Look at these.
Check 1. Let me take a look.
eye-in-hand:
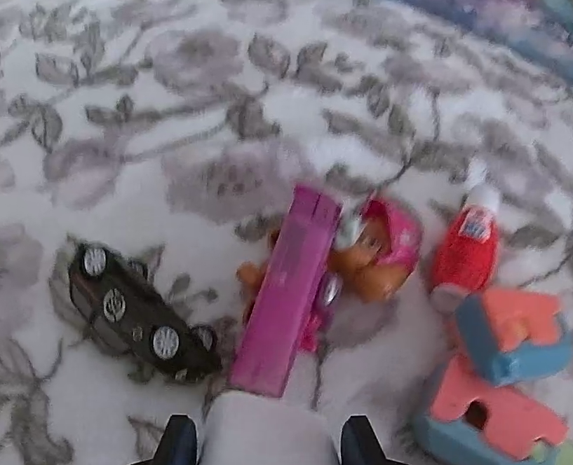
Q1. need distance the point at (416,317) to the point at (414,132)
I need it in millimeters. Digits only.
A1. 118

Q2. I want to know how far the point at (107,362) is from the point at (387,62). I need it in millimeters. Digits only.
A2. 259

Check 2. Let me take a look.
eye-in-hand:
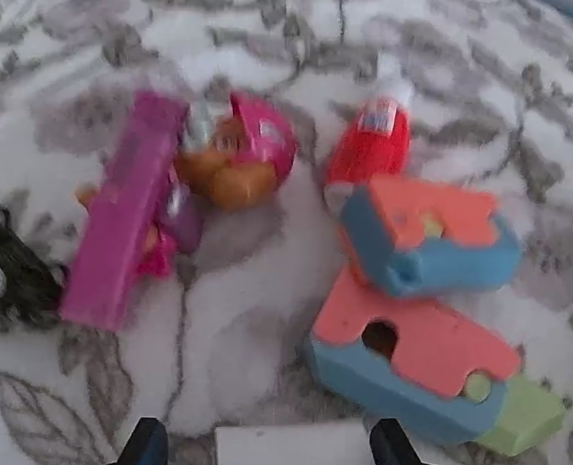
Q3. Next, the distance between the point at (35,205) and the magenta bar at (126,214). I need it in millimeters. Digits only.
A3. 65

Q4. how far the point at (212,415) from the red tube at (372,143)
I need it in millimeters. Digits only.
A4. 114

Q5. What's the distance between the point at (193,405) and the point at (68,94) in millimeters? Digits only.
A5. 158

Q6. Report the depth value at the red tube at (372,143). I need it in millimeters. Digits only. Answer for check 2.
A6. 161

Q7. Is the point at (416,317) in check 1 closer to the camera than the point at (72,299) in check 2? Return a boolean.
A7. False

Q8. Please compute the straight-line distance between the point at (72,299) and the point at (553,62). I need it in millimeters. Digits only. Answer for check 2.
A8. 311

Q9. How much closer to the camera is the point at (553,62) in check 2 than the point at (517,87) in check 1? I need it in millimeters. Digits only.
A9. 58

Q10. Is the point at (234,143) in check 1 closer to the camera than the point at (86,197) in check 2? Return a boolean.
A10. False

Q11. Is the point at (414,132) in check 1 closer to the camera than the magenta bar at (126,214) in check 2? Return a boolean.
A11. False

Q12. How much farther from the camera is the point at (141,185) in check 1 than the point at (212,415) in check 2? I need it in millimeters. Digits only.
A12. 76

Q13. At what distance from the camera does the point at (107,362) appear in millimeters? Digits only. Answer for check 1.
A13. 161

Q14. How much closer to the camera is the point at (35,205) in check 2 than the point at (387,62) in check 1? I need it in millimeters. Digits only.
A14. 127

